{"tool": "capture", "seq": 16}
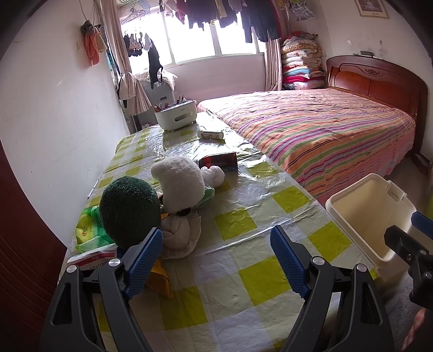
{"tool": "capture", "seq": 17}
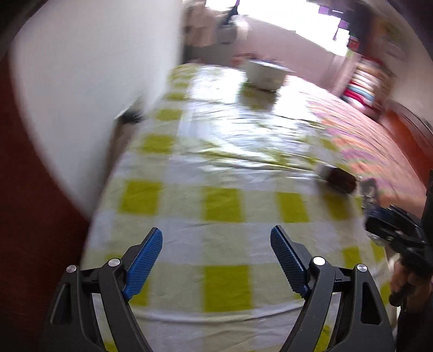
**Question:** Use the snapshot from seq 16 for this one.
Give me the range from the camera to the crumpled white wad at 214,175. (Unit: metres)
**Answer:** ~0.320 meters

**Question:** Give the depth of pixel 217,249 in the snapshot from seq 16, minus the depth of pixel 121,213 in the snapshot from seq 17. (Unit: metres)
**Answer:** 0.042 meters

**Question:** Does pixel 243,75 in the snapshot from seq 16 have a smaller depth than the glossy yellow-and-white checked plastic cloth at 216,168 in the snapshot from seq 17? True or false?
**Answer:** False

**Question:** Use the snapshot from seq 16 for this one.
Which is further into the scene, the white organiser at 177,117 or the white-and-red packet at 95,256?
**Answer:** The white organiser

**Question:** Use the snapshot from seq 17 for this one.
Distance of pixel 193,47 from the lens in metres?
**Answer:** ~1.451 meters

